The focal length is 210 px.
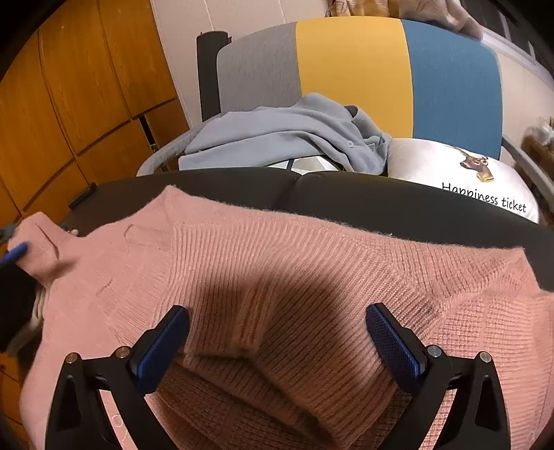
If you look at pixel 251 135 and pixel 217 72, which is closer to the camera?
pixel 251 135

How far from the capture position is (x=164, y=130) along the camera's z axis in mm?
1070

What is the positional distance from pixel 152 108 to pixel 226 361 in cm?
140.1

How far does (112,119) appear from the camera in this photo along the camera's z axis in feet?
2.406

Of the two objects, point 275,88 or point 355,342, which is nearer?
point 355,342

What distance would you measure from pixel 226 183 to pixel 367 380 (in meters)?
0.290

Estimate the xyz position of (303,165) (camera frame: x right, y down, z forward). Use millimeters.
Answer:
(71, -192, 510)

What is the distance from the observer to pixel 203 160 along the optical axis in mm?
580

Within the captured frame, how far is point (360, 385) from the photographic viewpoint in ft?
0.255

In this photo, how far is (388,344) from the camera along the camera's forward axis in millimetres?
77

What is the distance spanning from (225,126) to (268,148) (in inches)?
9.14

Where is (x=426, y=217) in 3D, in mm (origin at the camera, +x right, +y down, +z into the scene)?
(151, -24, 174)

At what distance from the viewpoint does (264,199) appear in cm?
24.6

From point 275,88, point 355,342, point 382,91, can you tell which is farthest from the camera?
point 275,88

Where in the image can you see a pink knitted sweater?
[277,270]

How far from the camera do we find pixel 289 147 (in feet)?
1.683

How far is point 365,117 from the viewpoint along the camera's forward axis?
1.690ft

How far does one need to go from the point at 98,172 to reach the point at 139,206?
0.821m

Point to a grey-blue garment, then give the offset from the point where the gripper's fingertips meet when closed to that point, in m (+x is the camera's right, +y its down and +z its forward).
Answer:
(284,138), offset (0.023, -0.307, 0.386)

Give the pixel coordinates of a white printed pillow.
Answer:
(450, 173)
